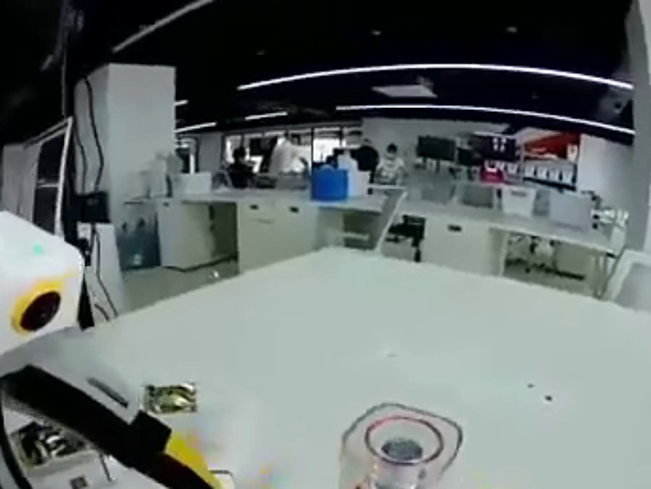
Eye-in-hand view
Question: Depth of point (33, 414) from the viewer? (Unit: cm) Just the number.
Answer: 15.4

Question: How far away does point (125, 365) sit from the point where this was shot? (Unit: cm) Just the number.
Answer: 49.4

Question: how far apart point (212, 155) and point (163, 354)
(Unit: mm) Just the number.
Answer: 5665

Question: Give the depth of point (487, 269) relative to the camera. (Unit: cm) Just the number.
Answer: 235.0

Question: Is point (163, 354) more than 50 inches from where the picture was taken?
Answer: no

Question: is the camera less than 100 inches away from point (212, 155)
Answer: no

